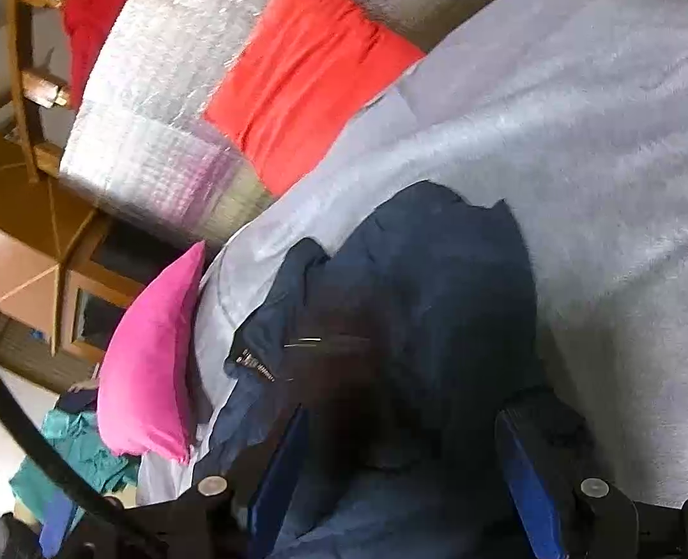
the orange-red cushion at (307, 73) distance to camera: 62 centimetres
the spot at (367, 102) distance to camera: 57 centimetres
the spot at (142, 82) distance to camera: 74 centimetres
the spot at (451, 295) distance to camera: 19 centimetres
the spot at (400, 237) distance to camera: 24 centimetres
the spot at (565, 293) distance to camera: 18 centimetres
